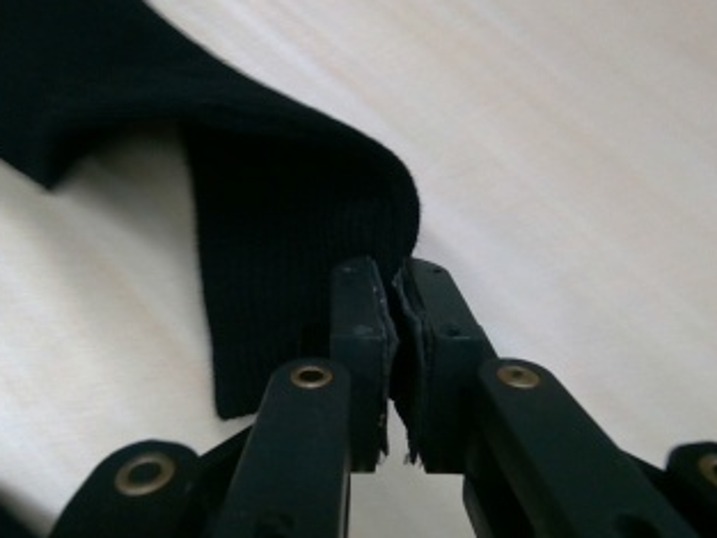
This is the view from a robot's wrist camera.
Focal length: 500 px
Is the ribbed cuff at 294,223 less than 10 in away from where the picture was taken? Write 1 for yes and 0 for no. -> 1
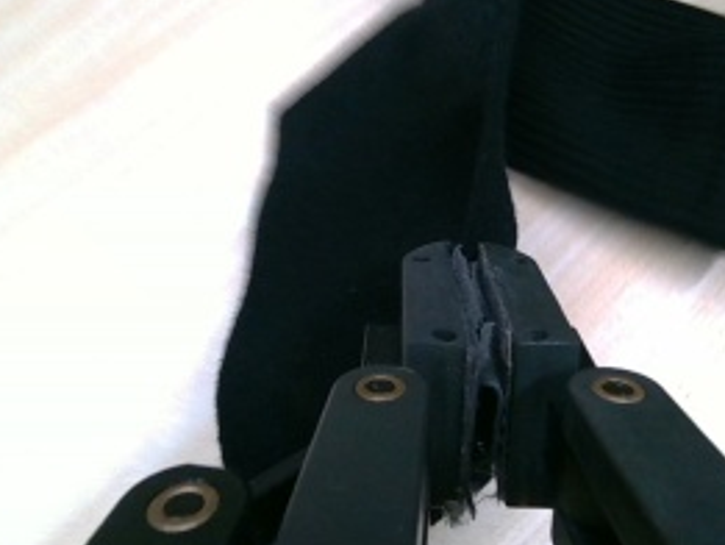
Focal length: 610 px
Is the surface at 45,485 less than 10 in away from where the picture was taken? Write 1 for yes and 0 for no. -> 1
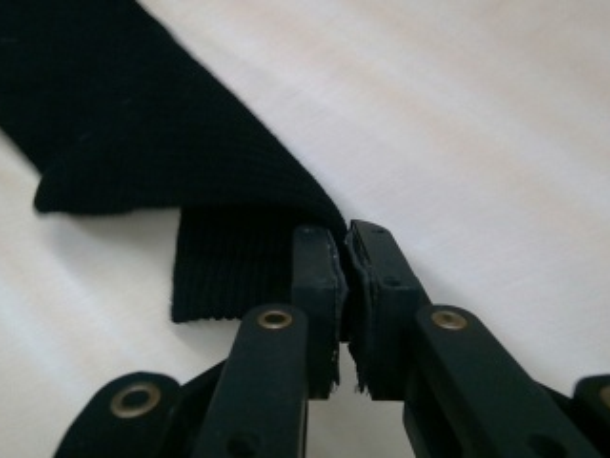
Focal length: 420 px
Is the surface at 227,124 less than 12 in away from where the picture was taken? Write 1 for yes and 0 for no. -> 1
